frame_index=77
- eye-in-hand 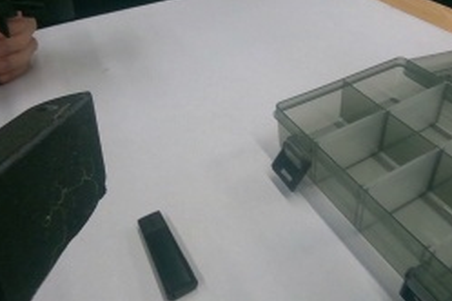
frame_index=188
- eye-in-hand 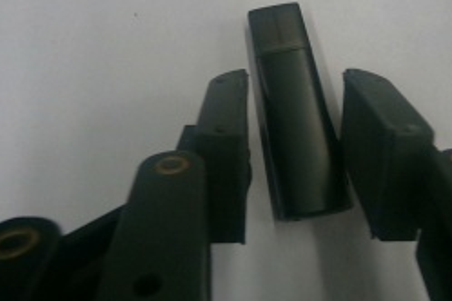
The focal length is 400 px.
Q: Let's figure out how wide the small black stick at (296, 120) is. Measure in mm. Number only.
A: 17
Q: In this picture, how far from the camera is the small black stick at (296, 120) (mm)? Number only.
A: 96
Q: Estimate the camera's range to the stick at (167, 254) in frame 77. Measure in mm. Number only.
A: 233
